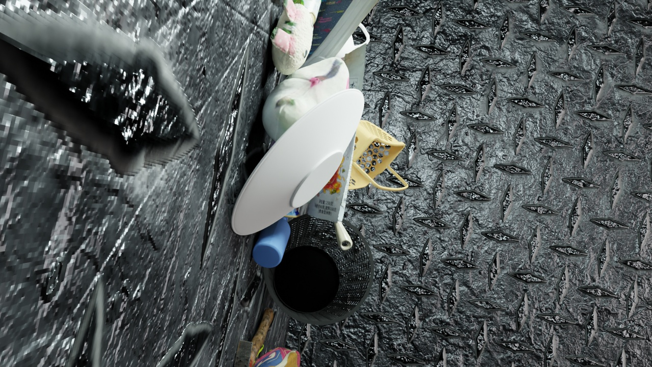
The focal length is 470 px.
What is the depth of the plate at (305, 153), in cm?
57.5
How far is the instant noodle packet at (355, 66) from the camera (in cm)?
75.1
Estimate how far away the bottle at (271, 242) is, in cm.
78.7
